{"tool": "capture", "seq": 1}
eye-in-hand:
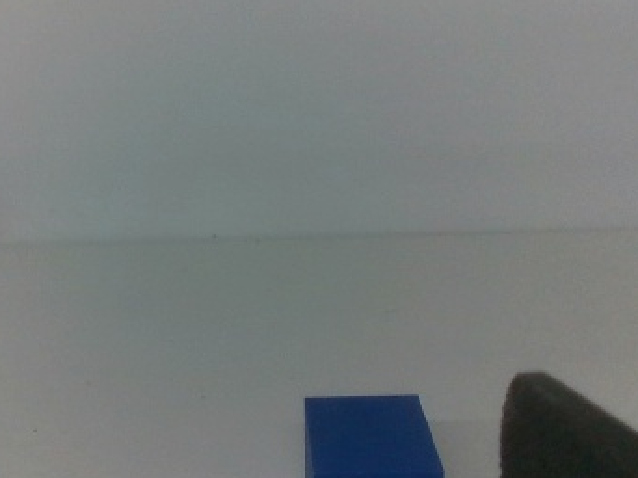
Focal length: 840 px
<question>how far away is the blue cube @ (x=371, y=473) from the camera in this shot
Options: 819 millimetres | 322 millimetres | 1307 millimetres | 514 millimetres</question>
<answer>322 millimetres</answer>
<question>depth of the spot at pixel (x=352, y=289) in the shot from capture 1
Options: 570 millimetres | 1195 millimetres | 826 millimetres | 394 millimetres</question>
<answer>570 millimetres</answer>
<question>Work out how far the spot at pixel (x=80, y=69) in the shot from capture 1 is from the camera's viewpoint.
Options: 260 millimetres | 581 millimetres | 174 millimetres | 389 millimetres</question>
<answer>581 millimetres</answer>
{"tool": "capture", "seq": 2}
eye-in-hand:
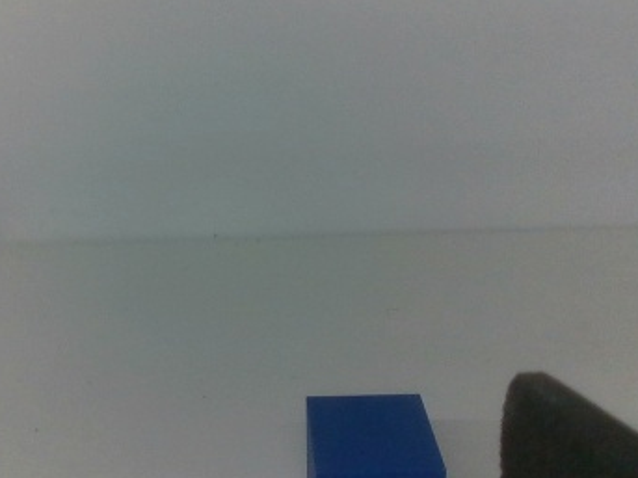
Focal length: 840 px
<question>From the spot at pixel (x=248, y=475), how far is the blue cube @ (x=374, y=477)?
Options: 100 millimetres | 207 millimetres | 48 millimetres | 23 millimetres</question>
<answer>100 millimetres</answer>
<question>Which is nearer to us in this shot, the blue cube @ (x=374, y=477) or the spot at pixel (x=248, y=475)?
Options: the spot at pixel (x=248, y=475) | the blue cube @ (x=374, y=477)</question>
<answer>the blue cube @ (x=374, y=477)</answer>
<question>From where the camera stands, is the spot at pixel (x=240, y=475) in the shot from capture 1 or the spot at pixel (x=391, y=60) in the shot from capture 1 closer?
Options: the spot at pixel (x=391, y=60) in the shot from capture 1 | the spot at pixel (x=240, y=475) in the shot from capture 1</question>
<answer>the spot at pixel (x=240, y=475) in the shot from capture 1</answer>
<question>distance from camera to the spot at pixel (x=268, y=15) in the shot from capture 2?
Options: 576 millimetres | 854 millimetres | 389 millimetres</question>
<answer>576 millimetres</answer>
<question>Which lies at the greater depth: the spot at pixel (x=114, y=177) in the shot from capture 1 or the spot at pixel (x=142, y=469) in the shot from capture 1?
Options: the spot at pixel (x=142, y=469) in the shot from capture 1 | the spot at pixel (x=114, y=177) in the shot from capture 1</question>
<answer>the spot at pixel (x=114, y=177) in the shot from capture 1</answer>
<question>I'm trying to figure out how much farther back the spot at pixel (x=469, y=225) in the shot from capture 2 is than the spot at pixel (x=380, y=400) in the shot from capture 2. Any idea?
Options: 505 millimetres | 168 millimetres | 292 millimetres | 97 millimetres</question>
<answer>292 millimetres</answer>
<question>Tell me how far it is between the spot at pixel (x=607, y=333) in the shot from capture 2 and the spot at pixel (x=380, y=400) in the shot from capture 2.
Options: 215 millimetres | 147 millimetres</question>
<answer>215 millimetres</answer>
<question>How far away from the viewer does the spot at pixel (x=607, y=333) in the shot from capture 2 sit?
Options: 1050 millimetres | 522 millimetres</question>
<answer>522 millimetres</answer>
